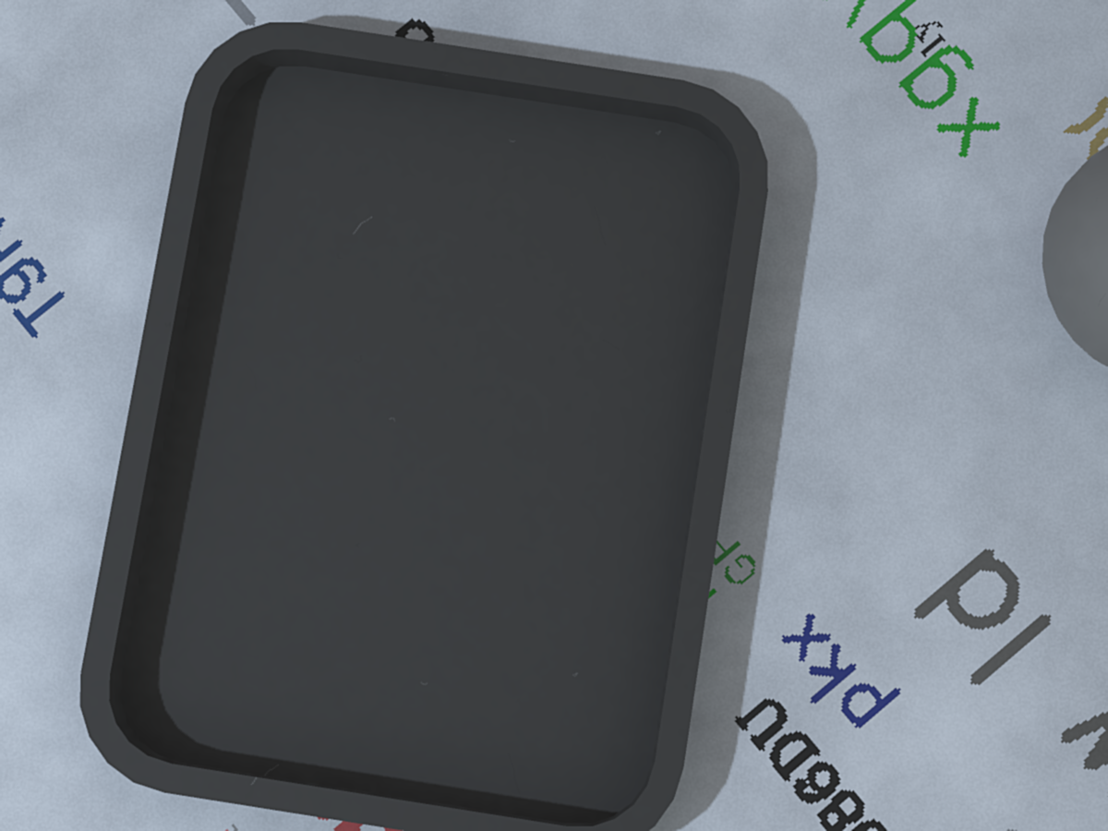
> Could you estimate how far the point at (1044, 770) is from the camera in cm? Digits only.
59.2
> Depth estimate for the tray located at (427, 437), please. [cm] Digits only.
60.1
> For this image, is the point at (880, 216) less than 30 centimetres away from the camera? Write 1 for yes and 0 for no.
0
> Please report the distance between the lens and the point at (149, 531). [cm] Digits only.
59.8
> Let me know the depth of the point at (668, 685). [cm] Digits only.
57.7
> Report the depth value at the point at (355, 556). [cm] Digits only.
59.7
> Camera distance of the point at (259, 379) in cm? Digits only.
60.3
